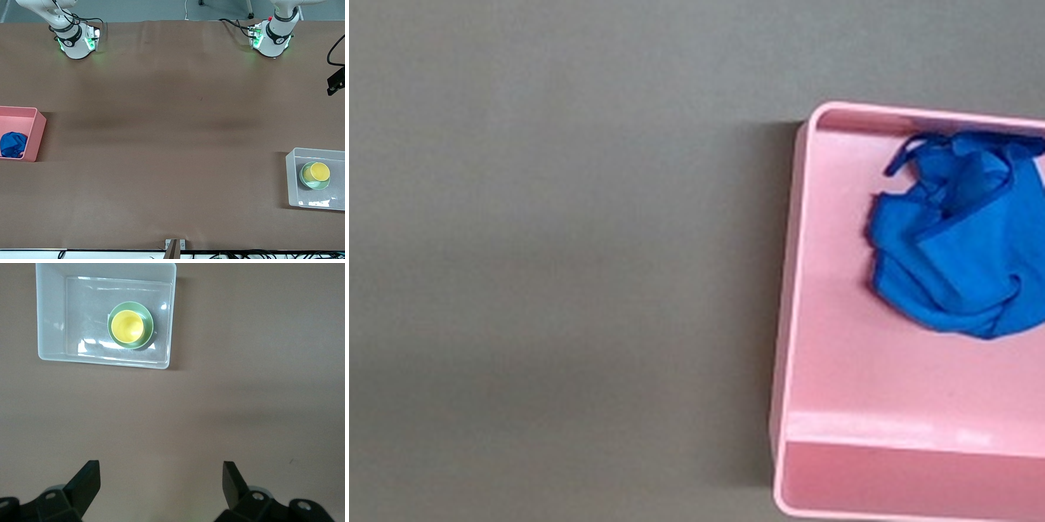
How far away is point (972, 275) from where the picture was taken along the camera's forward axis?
58.0 cm

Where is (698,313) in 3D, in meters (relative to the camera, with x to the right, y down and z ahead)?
(0.002, 0.035, 0.627)

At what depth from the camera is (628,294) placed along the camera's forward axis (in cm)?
62.3

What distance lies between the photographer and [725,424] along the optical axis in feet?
2.099

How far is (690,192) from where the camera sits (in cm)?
61.5

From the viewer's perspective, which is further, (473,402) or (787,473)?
(473,402)

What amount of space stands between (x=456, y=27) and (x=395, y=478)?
312 mm

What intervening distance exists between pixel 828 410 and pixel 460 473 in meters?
0.259

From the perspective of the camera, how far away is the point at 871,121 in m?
0.572

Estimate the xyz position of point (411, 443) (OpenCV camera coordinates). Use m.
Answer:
(-0.197, 0.125, 0.633)

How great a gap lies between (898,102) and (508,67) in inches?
10.28

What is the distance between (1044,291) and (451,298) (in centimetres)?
39.4

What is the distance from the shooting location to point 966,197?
58.1cm

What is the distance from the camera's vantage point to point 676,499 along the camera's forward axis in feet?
2.120

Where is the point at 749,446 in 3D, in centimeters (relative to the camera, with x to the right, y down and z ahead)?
(3.6, 12.9, 64.3)

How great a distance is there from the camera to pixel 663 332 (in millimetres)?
628

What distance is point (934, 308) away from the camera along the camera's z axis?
23.64 inches

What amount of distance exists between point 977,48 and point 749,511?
0.355m

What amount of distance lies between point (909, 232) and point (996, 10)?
0.529ft
